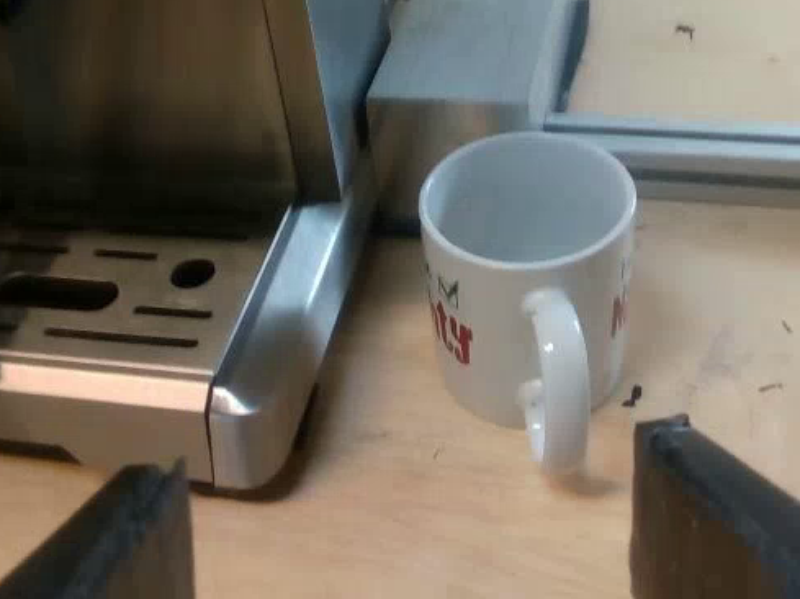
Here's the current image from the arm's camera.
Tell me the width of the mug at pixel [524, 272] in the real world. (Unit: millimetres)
I'd say 76 millimeters.
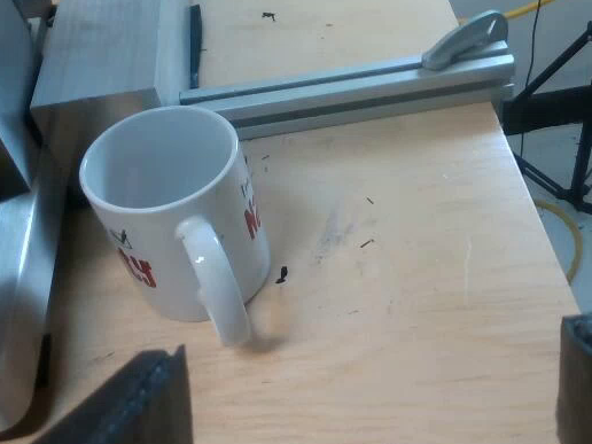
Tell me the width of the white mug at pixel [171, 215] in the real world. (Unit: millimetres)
I'd say 77 millimeters.
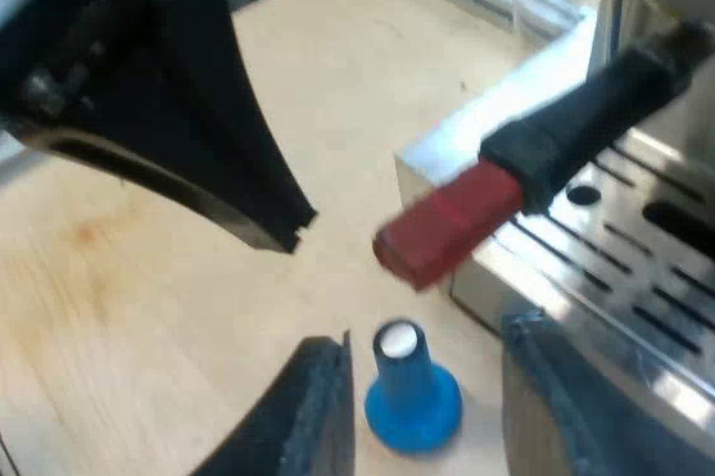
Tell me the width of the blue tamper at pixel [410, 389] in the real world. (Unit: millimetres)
I'd say 46 millimeters.
